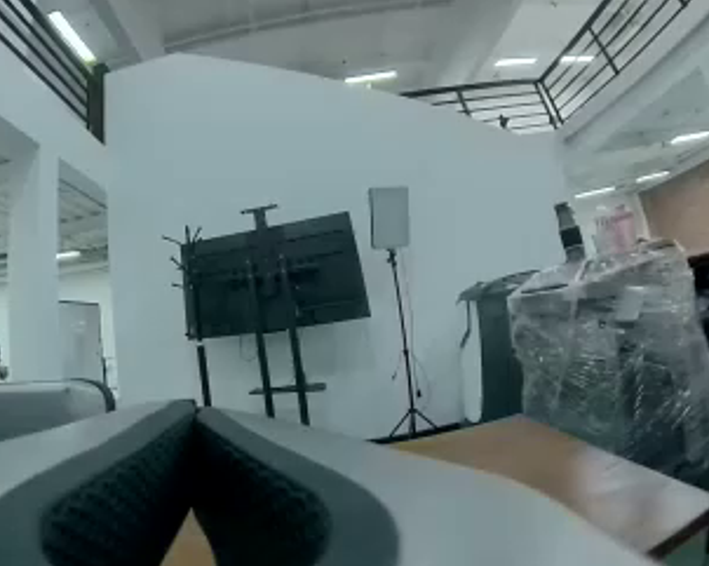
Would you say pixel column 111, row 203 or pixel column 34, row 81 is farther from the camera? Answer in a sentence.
I'd go with pixel column 111, row 203.
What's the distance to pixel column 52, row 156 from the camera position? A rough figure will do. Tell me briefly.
Depth: 1.6 m.
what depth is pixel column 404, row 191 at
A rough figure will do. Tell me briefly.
2.3 m or so.
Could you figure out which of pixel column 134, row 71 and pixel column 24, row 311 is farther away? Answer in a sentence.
That's pixel column 134, row 71.
